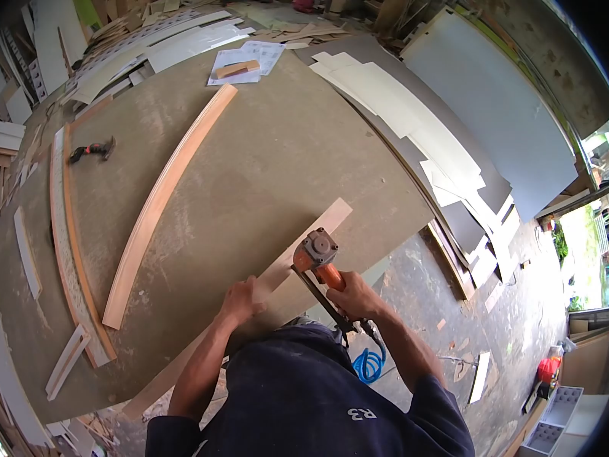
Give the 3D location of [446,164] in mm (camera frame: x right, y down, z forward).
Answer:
(1216, -552, 1698)

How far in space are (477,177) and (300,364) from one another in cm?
223.3

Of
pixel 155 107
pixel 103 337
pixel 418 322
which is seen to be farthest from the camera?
pixel 418 322

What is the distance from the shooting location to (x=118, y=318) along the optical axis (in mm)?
497

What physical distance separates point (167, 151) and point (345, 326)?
77.4cm

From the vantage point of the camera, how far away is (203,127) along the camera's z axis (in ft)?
2.22

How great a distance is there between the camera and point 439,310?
4.683ft

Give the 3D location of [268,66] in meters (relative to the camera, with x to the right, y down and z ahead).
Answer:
(-0.137, -0.687, 0.814)

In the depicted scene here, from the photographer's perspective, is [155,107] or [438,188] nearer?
[155,107]

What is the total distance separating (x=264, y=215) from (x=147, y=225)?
35.3cm

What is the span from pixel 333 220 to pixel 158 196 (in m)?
0.51

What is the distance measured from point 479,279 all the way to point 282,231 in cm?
173.2

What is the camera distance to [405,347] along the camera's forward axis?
374 mm

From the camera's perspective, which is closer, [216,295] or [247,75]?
[216,295]

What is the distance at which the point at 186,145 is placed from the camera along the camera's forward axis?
25.24 inches

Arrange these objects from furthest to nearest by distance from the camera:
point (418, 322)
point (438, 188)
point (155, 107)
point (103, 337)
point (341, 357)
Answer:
point (438, 188) > point (418, 322) > point (155, 107) > point (103, 337) > point (341, 357)

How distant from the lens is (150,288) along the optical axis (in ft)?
1.82

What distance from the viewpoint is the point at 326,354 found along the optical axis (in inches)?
16.34

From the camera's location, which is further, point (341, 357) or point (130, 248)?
point (130, 248)

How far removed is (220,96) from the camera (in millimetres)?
701

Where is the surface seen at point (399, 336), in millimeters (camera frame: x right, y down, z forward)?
(181, 196, 381)

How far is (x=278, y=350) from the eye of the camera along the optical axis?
41.2 cm

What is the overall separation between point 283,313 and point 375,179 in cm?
50.3
